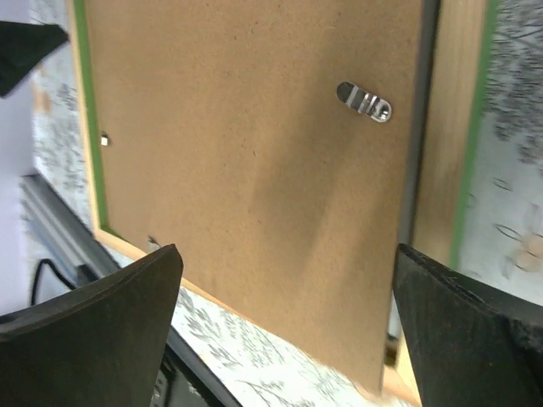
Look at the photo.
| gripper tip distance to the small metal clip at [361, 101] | 7.6cm |
